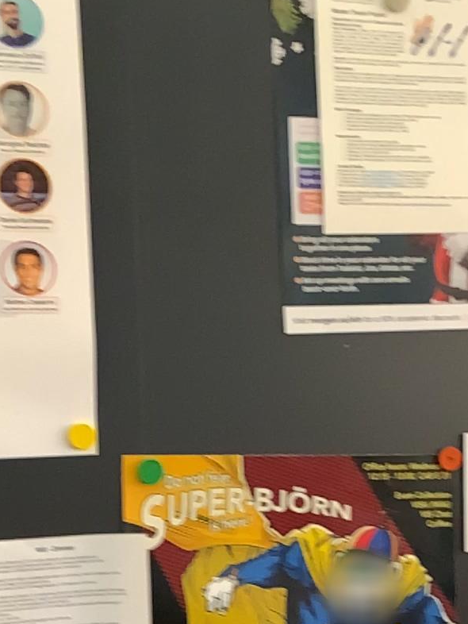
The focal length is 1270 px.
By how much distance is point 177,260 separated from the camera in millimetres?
1445

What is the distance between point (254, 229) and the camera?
147 cm

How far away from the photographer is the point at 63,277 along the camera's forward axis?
54.8 inches

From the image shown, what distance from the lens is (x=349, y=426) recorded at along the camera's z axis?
150 cm

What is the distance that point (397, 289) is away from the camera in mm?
1524

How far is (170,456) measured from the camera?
143cm

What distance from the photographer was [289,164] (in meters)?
1.49

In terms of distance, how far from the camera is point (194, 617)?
142cm

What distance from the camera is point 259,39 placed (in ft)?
4.88
